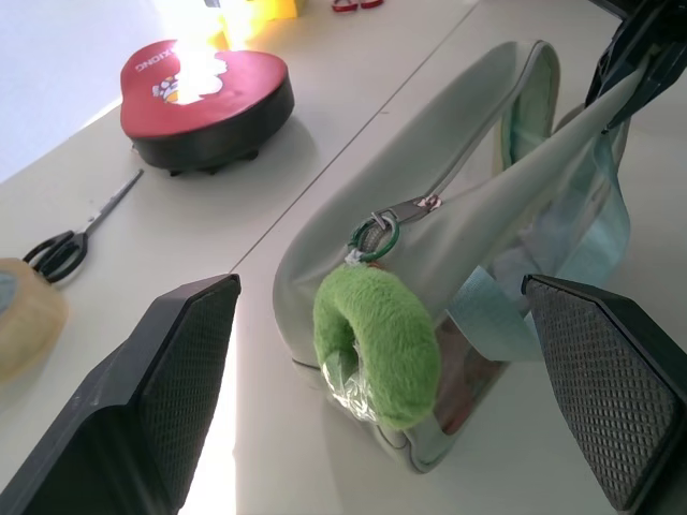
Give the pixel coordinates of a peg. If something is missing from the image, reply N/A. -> N/A
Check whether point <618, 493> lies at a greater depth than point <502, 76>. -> No.
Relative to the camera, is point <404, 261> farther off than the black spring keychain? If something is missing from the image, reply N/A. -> N/A
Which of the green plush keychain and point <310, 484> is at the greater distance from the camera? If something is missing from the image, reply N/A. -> Point <310, 484>.
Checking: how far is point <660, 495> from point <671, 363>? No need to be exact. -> 2 cm.
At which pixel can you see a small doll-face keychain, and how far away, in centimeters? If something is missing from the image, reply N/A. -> N/A
